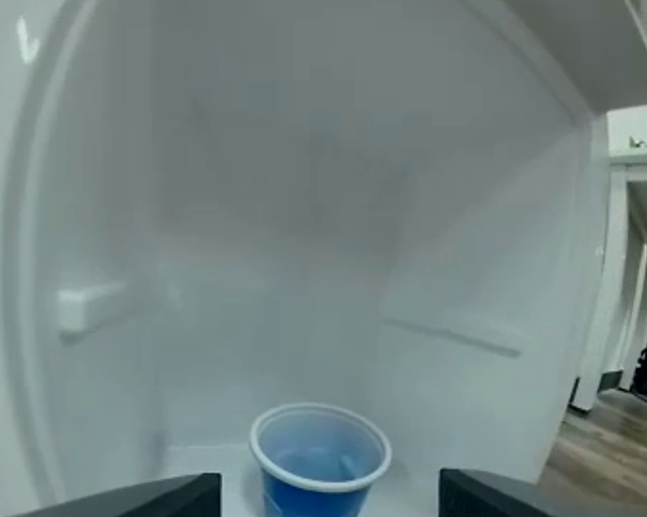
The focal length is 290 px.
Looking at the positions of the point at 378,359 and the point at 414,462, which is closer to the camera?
the point at 414,462

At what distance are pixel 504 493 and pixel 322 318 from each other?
0.21 metres

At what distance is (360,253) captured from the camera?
0.26 metres

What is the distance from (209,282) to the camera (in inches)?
8.40

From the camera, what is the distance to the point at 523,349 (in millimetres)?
149

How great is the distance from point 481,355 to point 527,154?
0.14 m

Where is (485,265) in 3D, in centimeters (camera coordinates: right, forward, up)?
(11.1, 18.5, -0.1)

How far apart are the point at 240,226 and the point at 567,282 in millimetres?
223

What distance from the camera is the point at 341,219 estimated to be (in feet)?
0.82

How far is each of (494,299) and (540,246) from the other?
4.6cm

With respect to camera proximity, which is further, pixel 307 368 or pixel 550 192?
pixel 307 368

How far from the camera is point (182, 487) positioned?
61 mm

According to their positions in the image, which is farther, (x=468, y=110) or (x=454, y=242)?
(x=454, y=242)

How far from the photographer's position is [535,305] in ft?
0.49

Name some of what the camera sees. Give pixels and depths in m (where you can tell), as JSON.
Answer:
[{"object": "small blue cup", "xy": [320, 483]}, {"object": "open cabinet", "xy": [303, 219], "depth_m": 0.239}]

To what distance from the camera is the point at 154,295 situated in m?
0.19

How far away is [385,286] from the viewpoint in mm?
268

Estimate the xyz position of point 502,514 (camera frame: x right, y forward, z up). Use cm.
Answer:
(4.0, 4.0, -5.4)
